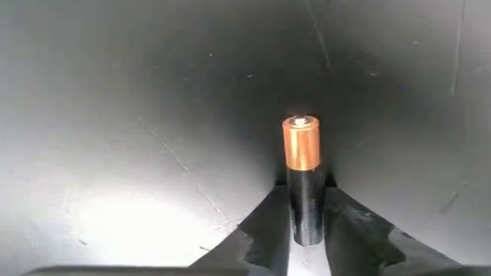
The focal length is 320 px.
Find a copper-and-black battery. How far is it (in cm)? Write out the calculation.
Location: (302, 143)
Endpoints: (287, 181), (322, 179)
Span in the image = √((322 - 287)² + (181 - 179)²) = 35 px
Actual span ≈ 1.1 cm
Depth = focal length · actual span / span in the image = 320 · 1.1 / 35 = 10.1 cm
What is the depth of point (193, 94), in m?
0.090
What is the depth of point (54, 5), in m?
0.080
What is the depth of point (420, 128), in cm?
9.4
